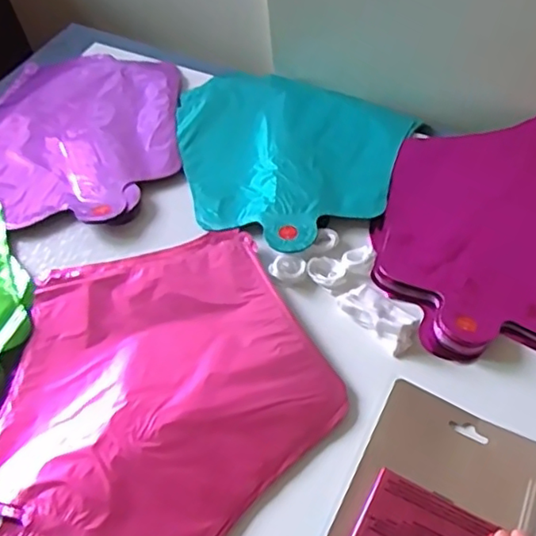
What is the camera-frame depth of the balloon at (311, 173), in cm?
56.6
